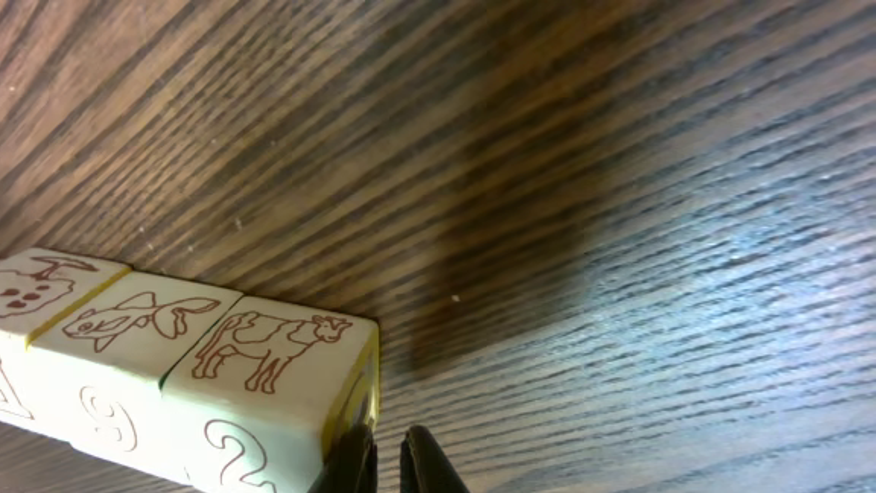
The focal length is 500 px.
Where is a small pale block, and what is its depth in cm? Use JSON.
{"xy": [272, 385], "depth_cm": 8.5}
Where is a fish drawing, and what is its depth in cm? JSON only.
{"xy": [104, 324], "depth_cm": 9.7}
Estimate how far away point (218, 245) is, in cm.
10.4
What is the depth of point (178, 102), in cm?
8.9
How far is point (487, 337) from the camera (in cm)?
9.5
